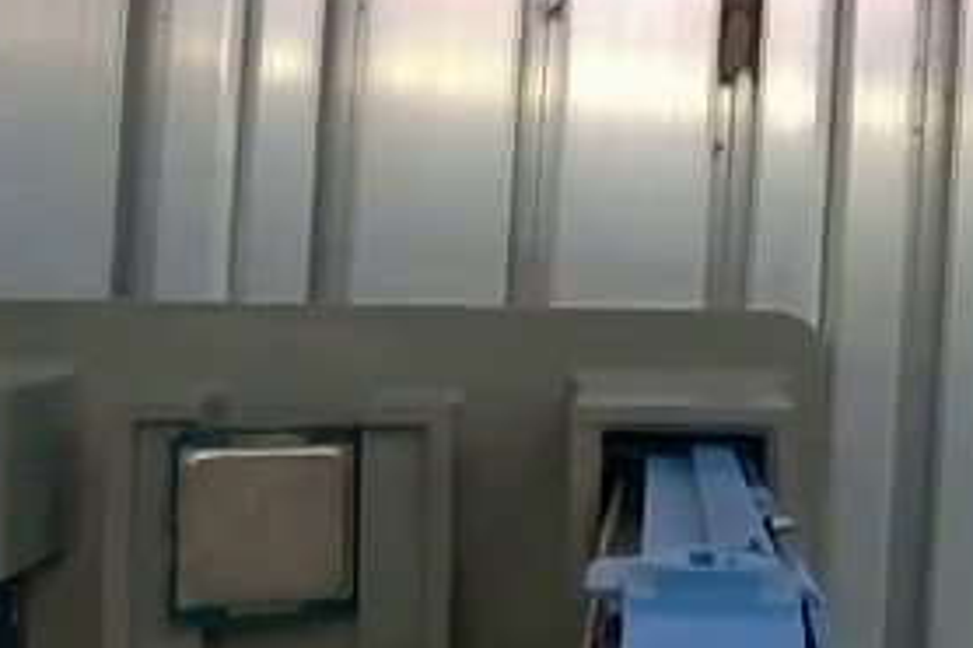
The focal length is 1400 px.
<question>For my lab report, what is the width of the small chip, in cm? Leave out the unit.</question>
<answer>3.2</answer>
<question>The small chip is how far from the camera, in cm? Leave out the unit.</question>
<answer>26.0</answer>
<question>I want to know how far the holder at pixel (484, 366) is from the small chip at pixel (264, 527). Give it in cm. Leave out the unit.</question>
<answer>5.1</answer>
